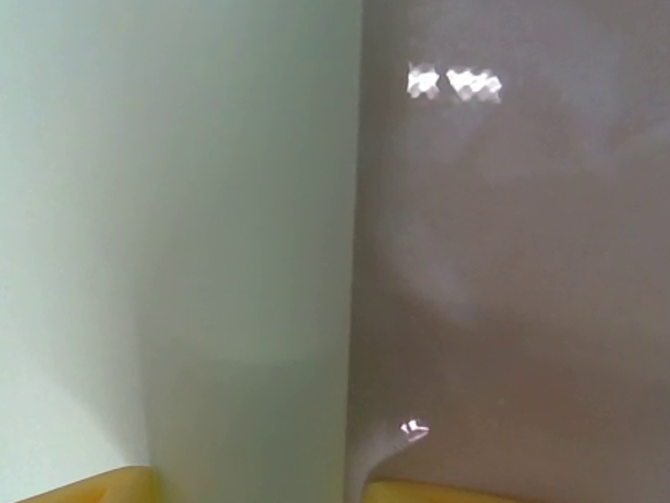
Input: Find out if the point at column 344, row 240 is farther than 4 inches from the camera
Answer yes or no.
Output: no
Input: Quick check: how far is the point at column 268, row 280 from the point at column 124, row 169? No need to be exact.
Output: 1 inch
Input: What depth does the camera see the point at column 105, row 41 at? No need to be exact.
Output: 3 inches
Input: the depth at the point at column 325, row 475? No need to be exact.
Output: 3 inches
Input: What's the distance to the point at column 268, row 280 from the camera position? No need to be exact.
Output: 3 inches
